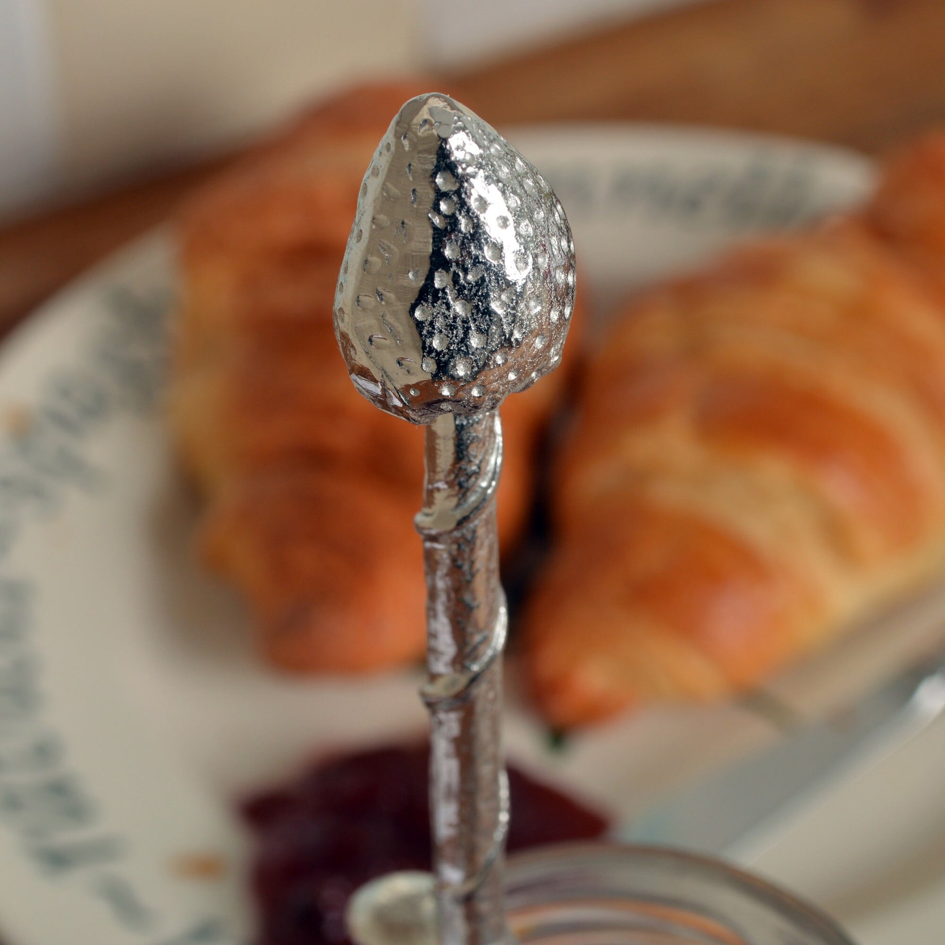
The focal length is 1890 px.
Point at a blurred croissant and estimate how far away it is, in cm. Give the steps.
Position in the image: (306, 408)
Edge pixels: (268, 143), (349, 668)
Apparent size = sqrt((349 - 268)^2 + (668 - 143)^2) = 531 px
Real size: about 10.5 cm
Distance from the camera = focal length * real size / apparent size = 1890 * 10.5 / 531 = 37.4 cm
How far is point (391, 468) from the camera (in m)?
0.362
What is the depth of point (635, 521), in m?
0.356
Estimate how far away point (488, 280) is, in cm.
16.0
